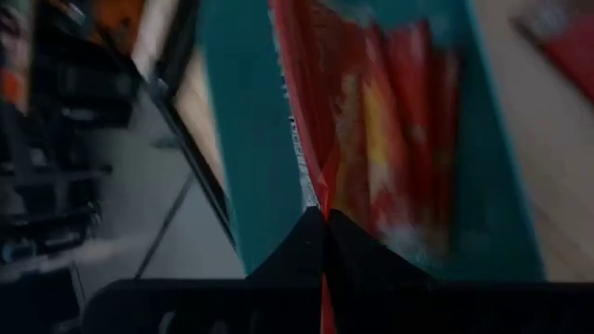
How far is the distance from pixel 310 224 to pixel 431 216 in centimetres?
15.9

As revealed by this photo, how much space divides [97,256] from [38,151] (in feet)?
4.329

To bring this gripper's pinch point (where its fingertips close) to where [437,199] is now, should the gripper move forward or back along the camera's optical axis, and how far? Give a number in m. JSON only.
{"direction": "forward", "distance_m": 0.108}

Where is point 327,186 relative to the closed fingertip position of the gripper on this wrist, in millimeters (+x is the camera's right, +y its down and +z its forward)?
(-1, -14, -7)

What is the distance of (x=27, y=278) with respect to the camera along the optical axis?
11.224 ft

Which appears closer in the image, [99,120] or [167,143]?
[167,143]

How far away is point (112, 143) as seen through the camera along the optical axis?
2.877m

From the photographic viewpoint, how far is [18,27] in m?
1.971

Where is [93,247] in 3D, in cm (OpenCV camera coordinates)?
(-244.2, 92.0, 352.7)

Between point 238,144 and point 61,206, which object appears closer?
point 238,144

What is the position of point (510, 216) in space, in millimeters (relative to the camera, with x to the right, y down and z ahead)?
(149, 33, 210)

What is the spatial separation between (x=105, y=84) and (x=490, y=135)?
2657mm

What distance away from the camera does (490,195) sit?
0.709ft

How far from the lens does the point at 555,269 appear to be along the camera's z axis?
0.198 m

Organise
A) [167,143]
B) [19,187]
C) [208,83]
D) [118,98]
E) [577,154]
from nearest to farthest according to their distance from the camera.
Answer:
[577,154], [208,83], [167,143], [118,98], [19,187]

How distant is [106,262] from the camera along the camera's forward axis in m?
3.313

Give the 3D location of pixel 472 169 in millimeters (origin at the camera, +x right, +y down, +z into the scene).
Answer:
(129, 0, 221)

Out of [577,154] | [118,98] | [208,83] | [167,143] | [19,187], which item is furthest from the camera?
[19,187]

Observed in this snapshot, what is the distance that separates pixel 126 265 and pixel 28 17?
2198 millimetres

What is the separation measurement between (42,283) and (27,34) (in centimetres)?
294.5

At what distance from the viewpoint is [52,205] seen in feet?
9.696

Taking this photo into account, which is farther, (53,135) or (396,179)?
(53,135)

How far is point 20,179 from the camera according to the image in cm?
259.1

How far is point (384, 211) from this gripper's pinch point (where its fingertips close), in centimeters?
11.0

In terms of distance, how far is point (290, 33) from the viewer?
0.111m

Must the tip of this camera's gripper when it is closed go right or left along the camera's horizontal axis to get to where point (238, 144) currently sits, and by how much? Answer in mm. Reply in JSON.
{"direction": "left", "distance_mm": 60}
